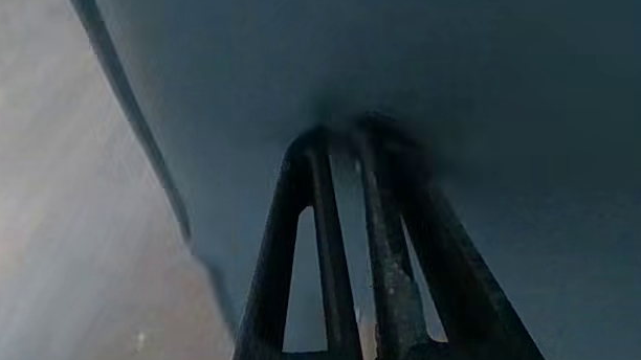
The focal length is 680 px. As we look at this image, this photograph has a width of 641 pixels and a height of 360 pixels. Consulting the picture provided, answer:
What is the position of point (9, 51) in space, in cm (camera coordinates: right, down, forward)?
(-43.8, -18.1, 94.0)

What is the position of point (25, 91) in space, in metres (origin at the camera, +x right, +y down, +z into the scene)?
(-0.402, -0.121, 0.911)

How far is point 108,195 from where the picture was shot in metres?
0.839

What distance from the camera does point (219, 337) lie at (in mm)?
751

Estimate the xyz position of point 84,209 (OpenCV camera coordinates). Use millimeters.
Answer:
(-292, 37, 831)

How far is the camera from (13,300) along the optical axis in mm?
783

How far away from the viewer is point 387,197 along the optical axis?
113 millimetres

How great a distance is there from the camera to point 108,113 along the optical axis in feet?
2.921

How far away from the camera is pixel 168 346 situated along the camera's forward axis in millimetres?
750

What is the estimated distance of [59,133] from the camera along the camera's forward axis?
34.65 inches

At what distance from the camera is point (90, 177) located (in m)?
0.850

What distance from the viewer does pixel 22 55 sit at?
936mm
